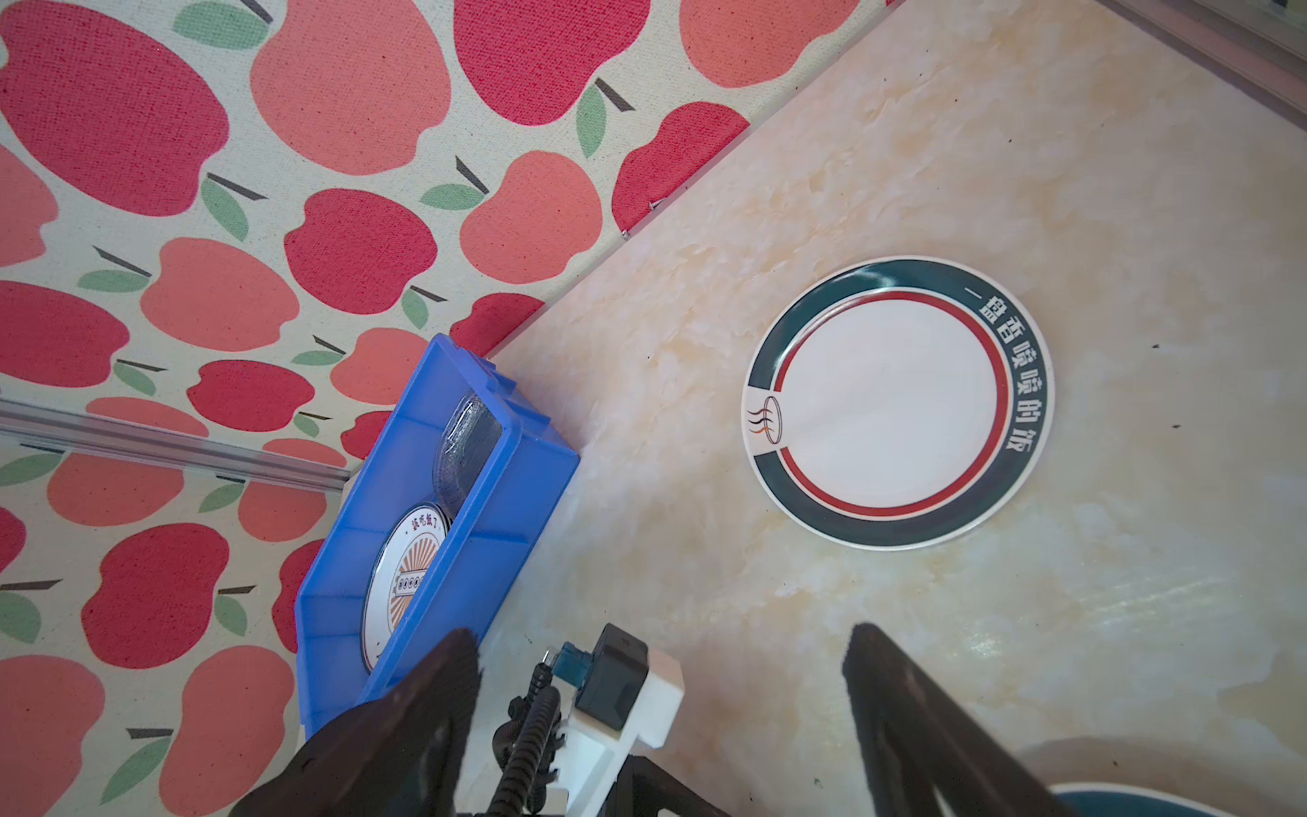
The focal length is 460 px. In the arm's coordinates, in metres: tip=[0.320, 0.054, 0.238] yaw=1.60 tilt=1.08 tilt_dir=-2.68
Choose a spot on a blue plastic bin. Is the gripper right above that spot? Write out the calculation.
Blue plastic bin: at (519, 486)
Going straight down, the gripper lands at: (905, 639)
Error right in the image ≈ -0.293 m
Error up in the image ≈ 0.120 m
Image right, in the arm's axes = (cos(yaw), sin(yaw)) = (cos(1.60), sin(1.60)) = (-0.029, 1.000)
Image up, in the arm's axes = (-sin(yaw), cos(yaw)) = (-1.000, -0.029)
Move = error right · image right + error up · image up = -0.293 · (-0.029, 1.000) + 0.120 · (-1.000, -0.029) = (-0.112, -0.296) m
Goal = tip + move = (0.320, 0.054) + (-0.112, -0.296) = (0.208, -0.242) m
Distance to move = √((-0.112)² + (-0.296)²) = 0.316 m
Lined up (within 0.02 m)? 0.316 ≥ 0.02, so no
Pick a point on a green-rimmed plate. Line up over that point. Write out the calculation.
Green-rimmed plate: at (896, 412)
Going straight down, the gripper lands at: (905, 639)
Error right in the image ≈ 0.024 m
Error up in the image ≈ 0.120 m
Image right, in the arm's axes = (cos(yaw), sin(yaw)) = (cos(1.60), sin(1.60)) = (-0.029, 1.000)
Image up, in the arm's axes = (-sin(yaw), cos(yaw)) = (-1.000, -0.029)
Move = error right · image right + error up · image up = 0.024 · (-0.029, 1.000) + 0.120 · (-1.000, -0.029) = (-0.121, 0.021) m
Goal = tip + move = (0.320, 0.054) + (-0.121, 0.021) = (0.199, 0.075) m
Distance to move = √((-0.121)² + 0.021²) = 0.123 m
Already lined up (within 0.02 m)? 0.123 ≥ 0.02, so no
